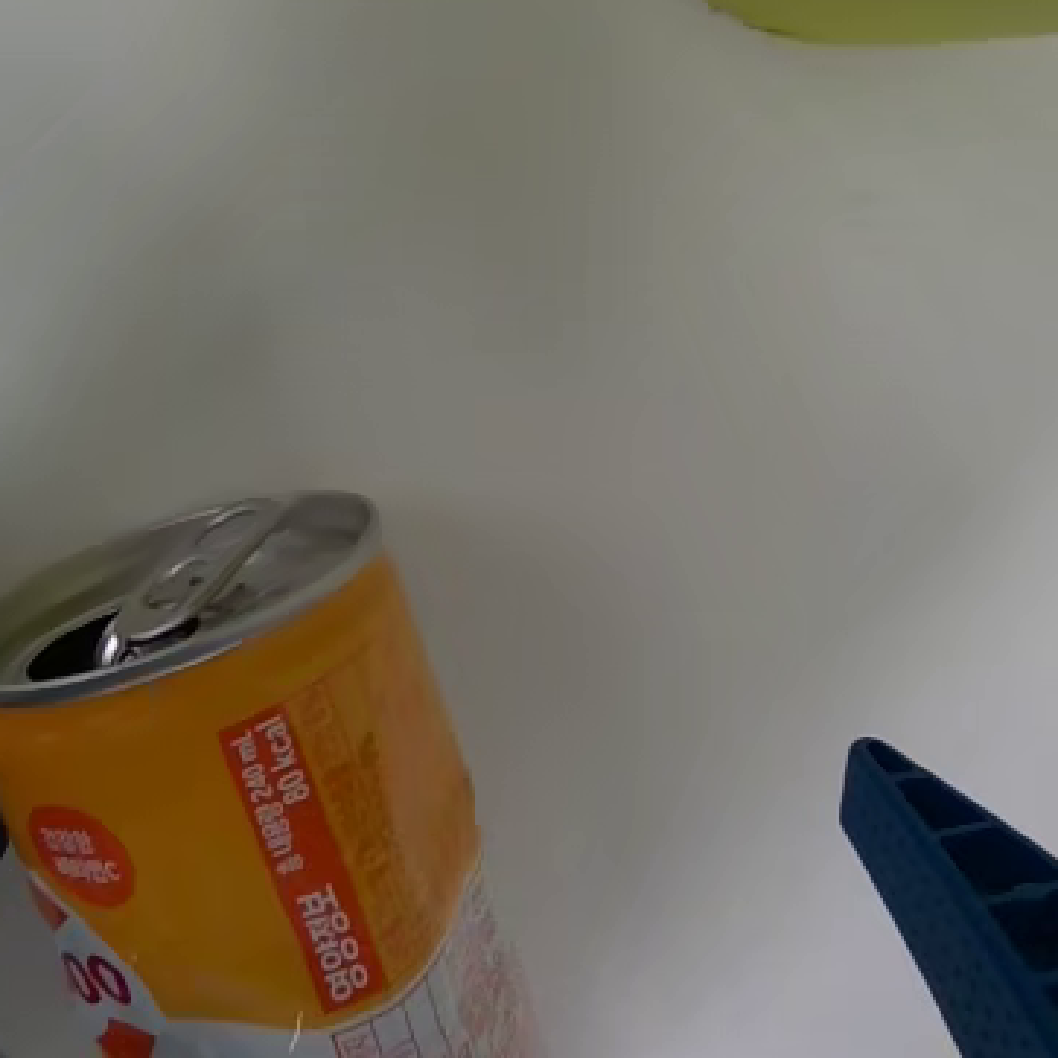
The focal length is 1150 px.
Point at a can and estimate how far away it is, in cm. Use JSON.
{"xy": [240, 805], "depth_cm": 11.5}
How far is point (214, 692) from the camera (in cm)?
11.3
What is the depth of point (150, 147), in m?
0.152
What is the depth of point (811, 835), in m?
0.197
